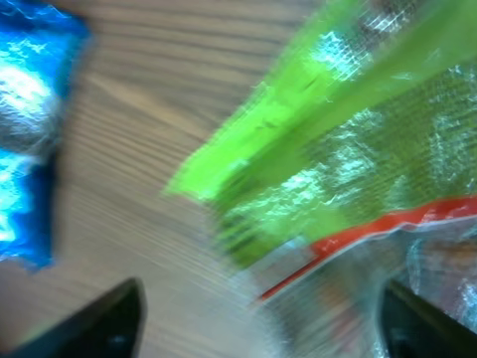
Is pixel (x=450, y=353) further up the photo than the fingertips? Nope.
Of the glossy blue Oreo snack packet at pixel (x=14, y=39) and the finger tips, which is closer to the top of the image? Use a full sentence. The glossy blue Oreo snack packet at pixel (x=14, y=39) is closer to the top edge than the finger tips.
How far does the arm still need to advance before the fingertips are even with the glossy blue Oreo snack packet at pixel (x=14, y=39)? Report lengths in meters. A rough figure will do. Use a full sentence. Looking down the gripper's axis, the fingertips are behind the glossy blue Oreo snack packet at pixel (x=14, y=39) by 0.09 m.
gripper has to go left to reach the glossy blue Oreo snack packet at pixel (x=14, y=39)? yep
